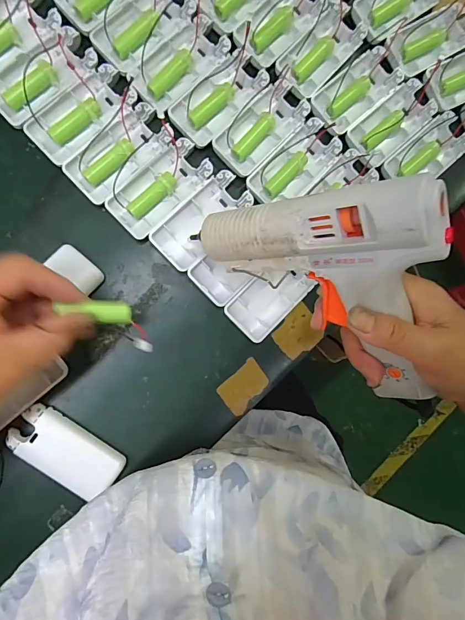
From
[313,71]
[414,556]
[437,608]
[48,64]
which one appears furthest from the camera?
[313,71]

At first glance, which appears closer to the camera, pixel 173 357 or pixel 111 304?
pixel 111 304

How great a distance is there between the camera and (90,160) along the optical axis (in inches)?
12.80

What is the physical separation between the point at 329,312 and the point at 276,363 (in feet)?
0.28

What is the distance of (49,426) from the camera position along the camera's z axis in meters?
0.31

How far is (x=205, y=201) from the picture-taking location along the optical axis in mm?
343

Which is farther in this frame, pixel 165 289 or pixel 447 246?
pixel 165 289

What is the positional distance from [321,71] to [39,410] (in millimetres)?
391

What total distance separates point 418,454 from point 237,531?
1088 millimetres

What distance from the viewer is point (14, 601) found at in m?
0.20

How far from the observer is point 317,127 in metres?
0.35

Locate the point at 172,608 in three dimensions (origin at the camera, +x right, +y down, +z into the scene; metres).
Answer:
(-0.030, 0.148, 0.187)

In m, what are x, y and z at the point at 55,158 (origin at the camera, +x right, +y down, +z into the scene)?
(-0.153, -0.130, 0.323)

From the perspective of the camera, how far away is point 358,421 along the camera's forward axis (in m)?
1.11

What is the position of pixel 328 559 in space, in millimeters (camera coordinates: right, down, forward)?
(54, 139, 209)

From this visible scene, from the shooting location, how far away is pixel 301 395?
532 mm

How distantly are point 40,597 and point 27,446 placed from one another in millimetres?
128

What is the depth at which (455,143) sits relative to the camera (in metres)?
0.37

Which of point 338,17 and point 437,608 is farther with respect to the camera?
point 338,17

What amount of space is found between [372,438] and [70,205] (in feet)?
3.52

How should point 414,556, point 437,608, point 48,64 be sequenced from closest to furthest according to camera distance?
point 437,608, point 414,556, point 48,64

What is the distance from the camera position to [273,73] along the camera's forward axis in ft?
1.12

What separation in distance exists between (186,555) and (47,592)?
77 millimetres
